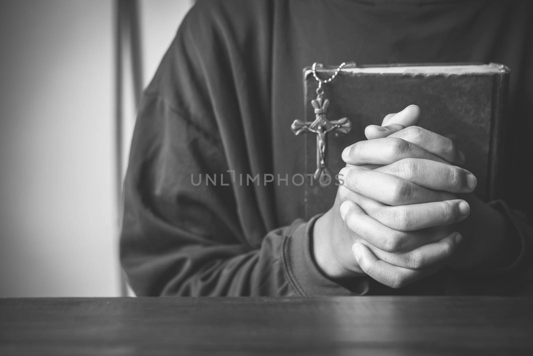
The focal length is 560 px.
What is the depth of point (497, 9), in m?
0.451
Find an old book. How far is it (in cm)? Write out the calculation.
Pixel: (438, 103)
Endpoints: (307, 121), (504, 106)
Span in pixels = √((504 − 307)² + (121 − 106)²) = 198 px
Physical span ≈ 13.5 cm
Distance = focal length × physical span / span in pixels = 560 × 13.5 / 198 = 38.2 cm
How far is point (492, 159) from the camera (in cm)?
38.7
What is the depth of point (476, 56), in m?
0.451
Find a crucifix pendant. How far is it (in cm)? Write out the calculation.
Pixel: (321, 131)
Endpoints: (321, 83), (321, 181)
Span in pixels = 181 − 83 = 98 px
Physical span ≈ 6.7 cm
Distance = focal length × physical span / span in pixels = 560 × 6.7 / 98 = 38.3 cm
